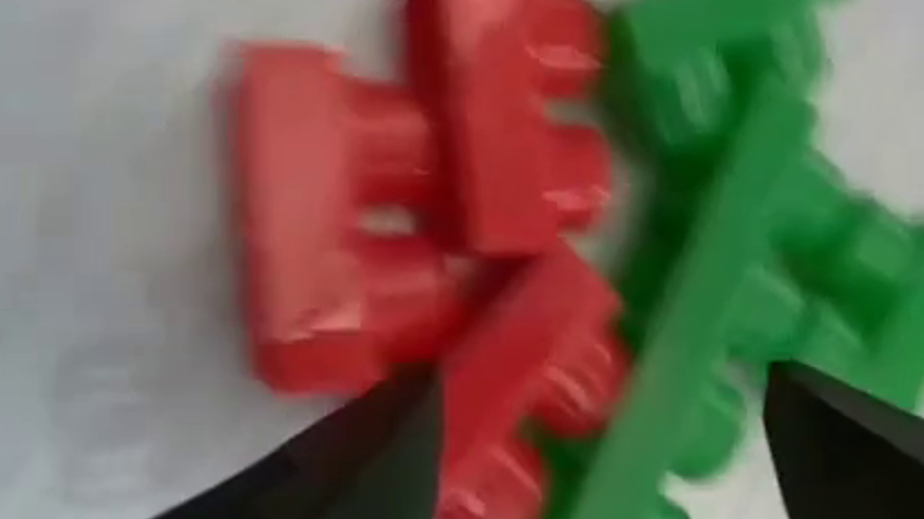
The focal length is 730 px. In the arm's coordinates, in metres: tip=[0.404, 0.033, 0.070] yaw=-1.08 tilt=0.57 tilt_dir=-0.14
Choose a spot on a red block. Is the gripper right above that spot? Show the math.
Red block: pixel (535, 363)
Spot straight below the gripper: (525, 389)
Error right in the image: about 0.002 m
Error up in the image: about 0.006 m
Image right, in the arm's axes = (cos(yaw), sin(yaw)) = (cos(-1.08), sin(-1.08)) = (0.471, -0.882)
Image up, in the arm's axes = (-sin(yaw), cos(yaw)) = (0.882, 0.471)
Move = error right * image right + error up * image up = 0.002 * (0.471, -0.882) + 0.006 * (0.882, 0.471) = (0.006, 0.001) m
Target = tip + move = (0.404, 0.033) + (0.006, 0.001) = (0.410, 0.034) m
Length of the move = sqrt(0.006^2 + 0.001^2) = 0.006 m
Lined up (within 0.02 m)? 0.006 < 0.02, so yes
